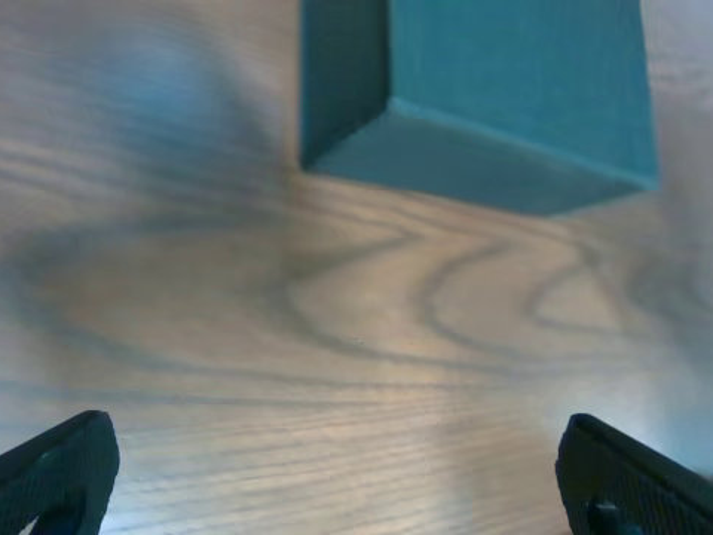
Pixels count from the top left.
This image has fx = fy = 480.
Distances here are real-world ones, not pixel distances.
The spot at pixel [525, 341] and the spot at pixel [63, 133] are 11.6 inches apart.
The image puts the spot at pixel [401, 185] at a depth of 11.2 inches.
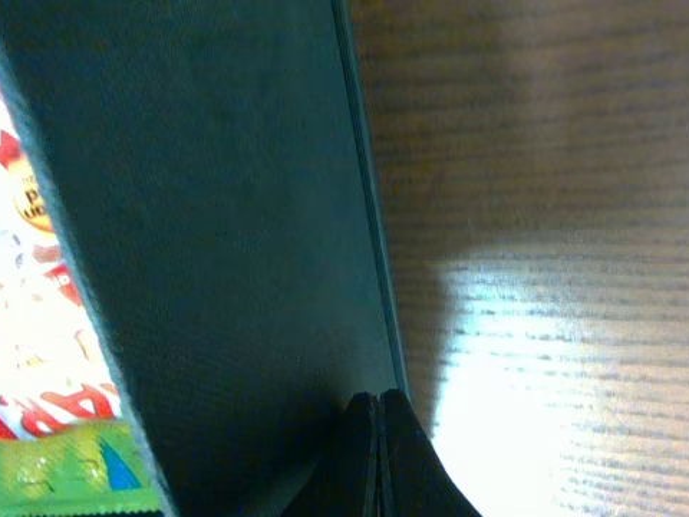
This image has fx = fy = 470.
The spot at pixel [184, 382] and the spot at pixel [316, 262] are 1.4 inches apart.
The image puts the spot at pixel [681, 487] at a depth of 4.6 inches.
